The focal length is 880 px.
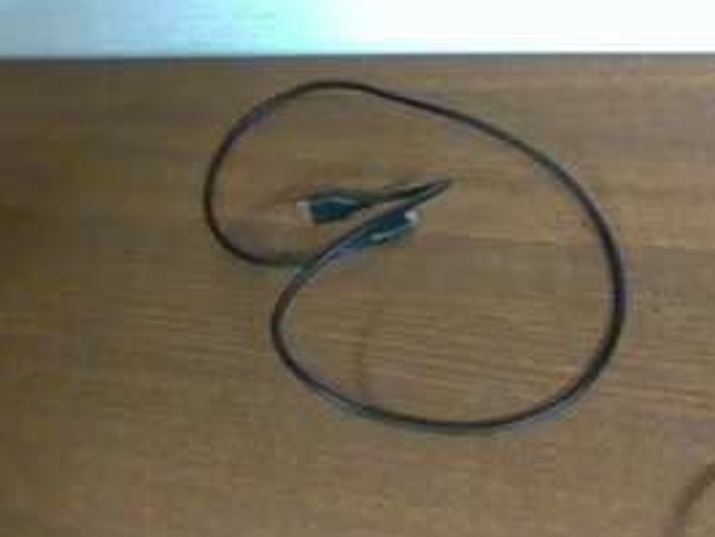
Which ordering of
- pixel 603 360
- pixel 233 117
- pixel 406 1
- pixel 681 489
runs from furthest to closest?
pixel 233 117 > pixel 406 1 > pixel 603 360 > pixel 681 489

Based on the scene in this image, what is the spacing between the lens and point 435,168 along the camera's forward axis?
605mm

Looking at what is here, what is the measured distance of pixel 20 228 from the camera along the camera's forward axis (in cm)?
67.0

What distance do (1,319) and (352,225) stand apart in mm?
270

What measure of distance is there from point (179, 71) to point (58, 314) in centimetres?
22.2

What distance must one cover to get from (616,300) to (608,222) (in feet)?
0.177

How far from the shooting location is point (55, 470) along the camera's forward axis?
0.564 metres

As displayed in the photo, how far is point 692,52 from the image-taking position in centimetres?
59.9

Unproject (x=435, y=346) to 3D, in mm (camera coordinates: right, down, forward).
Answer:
(47, 49, 544)

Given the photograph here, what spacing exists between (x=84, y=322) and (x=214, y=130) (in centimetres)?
17.5

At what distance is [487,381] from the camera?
1.725ft

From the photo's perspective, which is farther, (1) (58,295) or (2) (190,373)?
(1) (58,295)

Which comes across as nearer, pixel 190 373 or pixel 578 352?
pixel 578 352

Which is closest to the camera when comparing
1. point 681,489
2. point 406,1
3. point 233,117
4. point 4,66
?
point 681,489

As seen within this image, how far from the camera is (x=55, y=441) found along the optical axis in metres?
0.574

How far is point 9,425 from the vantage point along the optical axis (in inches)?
23.16

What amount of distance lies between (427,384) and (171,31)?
1.169ft

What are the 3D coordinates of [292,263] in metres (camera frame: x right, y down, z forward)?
(-0.045, -0.003, 0.595)

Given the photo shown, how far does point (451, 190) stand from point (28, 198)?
1.098ft

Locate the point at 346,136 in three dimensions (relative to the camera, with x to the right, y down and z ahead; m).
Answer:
(-0.009, -0.094, 0.635)

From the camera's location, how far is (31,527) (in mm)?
548

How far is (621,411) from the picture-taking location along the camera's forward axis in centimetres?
50.0
